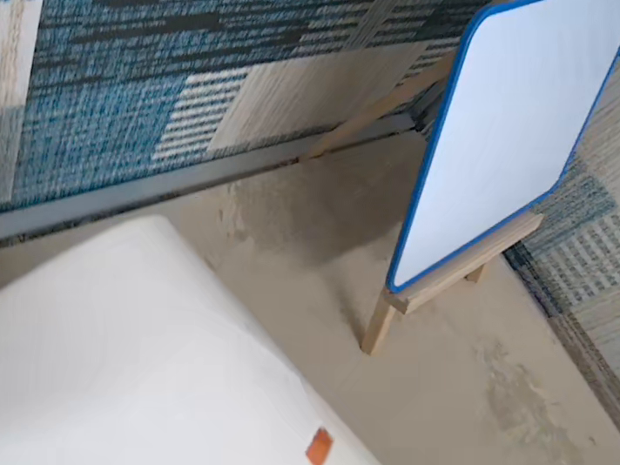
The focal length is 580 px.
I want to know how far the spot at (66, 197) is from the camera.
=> About 498 mm.
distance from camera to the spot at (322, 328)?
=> About 556 mm.
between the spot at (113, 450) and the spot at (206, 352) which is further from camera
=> The spot at (206, 352).
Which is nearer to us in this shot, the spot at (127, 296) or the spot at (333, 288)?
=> The spot at (127, 296).
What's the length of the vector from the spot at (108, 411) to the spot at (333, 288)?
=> About 426 mm.
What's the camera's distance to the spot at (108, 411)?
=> About 168 mm.
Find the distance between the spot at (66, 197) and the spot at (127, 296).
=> About 349 mm.
